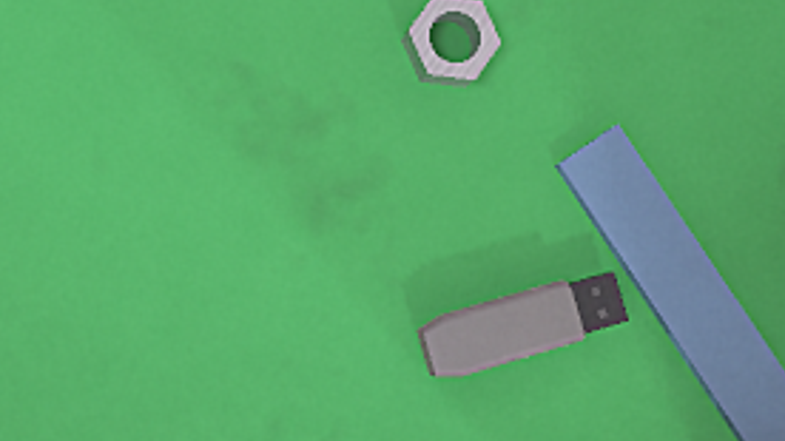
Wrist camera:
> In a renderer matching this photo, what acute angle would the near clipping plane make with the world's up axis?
79 deg
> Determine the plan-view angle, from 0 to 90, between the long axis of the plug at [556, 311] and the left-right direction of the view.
16 deg
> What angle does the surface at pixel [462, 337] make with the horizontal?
2 deg
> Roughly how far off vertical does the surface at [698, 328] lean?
90 deg
